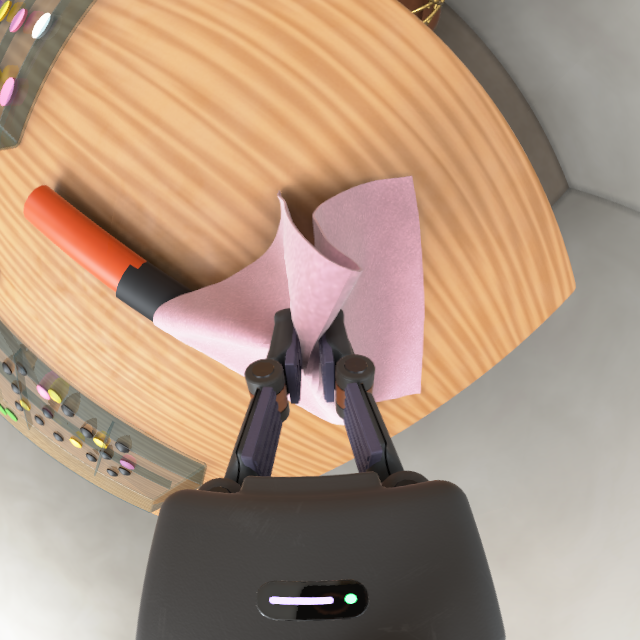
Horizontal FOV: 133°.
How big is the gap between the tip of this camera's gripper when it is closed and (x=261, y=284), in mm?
96

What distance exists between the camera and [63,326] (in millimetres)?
280

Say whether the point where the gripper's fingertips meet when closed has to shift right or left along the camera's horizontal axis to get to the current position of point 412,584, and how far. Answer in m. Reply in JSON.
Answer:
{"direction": "right", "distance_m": 0.021}

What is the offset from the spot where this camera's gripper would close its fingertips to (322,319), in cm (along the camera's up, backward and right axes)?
(1.2, 2.8, 0.6)

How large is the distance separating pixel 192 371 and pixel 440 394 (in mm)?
345

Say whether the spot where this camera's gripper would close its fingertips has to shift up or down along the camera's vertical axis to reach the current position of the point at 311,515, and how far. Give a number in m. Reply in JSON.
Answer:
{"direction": "down", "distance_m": 0.027}

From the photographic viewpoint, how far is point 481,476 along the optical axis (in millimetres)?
600

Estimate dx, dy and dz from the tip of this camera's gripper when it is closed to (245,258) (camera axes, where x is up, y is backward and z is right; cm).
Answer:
(7.0, -11.5, -6.6)

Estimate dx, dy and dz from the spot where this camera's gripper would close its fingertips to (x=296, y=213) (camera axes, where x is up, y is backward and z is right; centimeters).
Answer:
(10.5, -9.5, -1.6)

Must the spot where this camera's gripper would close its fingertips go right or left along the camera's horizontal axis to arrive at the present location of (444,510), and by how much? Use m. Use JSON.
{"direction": "right", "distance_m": 0.030}

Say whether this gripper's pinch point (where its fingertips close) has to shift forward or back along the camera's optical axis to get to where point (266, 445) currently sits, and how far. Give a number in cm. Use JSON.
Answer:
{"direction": "back", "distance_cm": 5.4}

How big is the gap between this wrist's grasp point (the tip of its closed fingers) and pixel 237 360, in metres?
0.140

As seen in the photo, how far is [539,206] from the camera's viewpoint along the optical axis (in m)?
0.221

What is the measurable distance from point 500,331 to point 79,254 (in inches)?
19.29

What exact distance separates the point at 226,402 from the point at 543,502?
0.761 metres

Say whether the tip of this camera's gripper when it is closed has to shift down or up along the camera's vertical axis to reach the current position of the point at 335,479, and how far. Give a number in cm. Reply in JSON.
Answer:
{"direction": "down", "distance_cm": 2.5}

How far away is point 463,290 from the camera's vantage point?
277 millimetres

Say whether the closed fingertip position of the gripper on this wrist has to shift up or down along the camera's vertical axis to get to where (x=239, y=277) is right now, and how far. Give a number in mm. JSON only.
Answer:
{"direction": "up", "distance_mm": 49}

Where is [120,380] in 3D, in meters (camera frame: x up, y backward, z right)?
(-0.091, -0.334, -0.302)

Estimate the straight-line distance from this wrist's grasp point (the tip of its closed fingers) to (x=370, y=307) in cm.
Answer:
14.6
